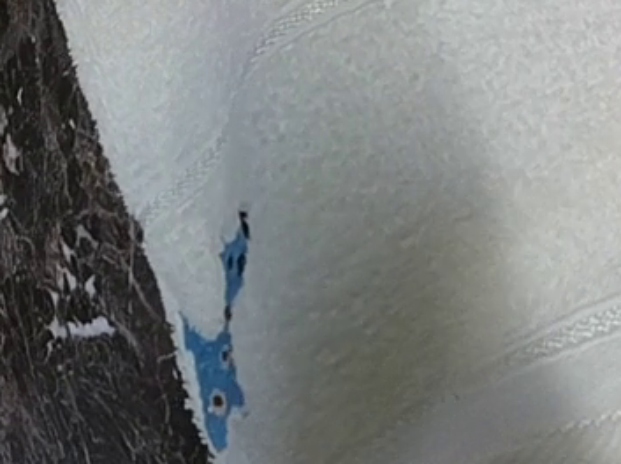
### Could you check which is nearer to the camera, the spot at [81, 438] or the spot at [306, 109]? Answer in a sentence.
The spot at [306, 109] is in front.

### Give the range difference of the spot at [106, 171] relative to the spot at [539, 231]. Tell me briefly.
Roughly 7.6 centimeters farther from the camera.

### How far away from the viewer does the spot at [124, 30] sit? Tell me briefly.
Around 14.8 centimeters.

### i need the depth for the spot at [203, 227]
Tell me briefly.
Somewhere near 13.7 centimeters.

